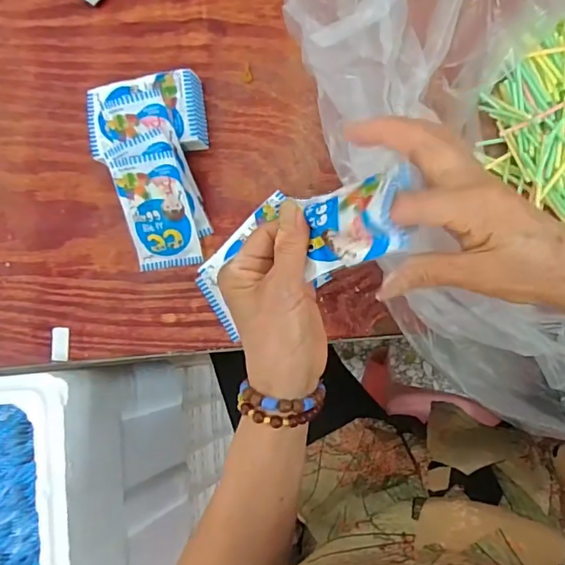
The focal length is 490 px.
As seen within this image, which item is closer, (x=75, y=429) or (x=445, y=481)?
(x=445, y=481)

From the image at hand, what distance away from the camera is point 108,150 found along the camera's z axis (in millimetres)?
487

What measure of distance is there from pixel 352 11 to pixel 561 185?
0.705ft

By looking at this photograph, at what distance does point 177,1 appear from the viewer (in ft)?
1.71

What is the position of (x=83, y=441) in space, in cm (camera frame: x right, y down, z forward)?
(-19.0, 15.6, 51.0)

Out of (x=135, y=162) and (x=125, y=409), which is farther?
(x=125, y=409)

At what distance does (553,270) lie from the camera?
0.25 metres

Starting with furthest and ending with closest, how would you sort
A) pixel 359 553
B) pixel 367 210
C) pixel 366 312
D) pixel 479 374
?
1. pixel 366 312
2. pixel 479 374
3. pixel 359 553
4. pixel 367 210

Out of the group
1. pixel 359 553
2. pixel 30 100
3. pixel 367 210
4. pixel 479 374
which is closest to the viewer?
pixel 367 210

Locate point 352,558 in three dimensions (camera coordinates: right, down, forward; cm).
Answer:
(4.5, 17.5, 30.4)

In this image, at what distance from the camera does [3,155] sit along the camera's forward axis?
0.56 metres

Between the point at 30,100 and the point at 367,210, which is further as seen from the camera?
the point at 30,100

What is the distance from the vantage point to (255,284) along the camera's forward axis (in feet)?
1.04

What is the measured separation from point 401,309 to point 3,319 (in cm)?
40.3

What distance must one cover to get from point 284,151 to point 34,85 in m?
0.28

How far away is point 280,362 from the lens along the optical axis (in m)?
0.31

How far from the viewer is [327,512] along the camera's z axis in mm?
450

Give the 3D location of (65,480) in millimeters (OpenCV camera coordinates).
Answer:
(-196, 184, 484)

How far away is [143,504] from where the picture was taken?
1.914ft

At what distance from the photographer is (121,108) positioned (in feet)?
1.54

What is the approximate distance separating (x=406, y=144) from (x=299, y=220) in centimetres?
7.9

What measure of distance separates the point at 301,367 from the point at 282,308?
39 millimetres

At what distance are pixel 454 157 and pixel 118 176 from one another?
0.32m
